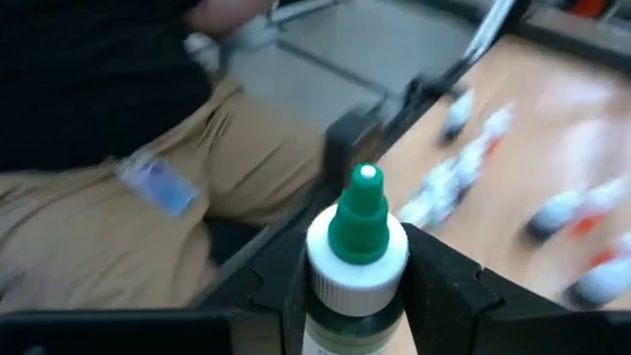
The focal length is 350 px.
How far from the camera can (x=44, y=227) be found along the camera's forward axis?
1.413 ft

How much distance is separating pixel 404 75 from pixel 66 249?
1976 millimetres

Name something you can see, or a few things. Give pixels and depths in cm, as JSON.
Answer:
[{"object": "green-capped bottle", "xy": [357, 265], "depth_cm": 8.8}]

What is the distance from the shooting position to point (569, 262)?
0.247m

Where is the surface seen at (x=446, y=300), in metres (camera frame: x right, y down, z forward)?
(0.026, 0.024, 0.069)

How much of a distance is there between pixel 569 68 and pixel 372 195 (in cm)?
54.4

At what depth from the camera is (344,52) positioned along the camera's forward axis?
2.227m

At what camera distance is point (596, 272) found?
0.208 meters

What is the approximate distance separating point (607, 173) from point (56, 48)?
0.587 m

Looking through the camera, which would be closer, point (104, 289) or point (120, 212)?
point (104, 289)

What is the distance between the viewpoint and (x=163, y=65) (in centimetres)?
50.3

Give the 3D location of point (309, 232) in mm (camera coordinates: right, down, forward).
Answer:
(-2, 15, 95)

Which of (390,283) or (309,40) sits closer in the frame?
(390,283)

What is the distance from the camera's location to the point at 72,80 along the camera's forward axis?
16.40 inches

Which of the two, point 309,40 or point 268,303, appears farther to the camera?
point 309,40

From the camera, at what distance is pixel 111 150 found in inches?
19.14

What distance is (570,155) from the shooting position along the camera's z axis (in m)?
0.338

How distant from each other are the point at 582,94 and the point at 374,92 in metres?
1.543
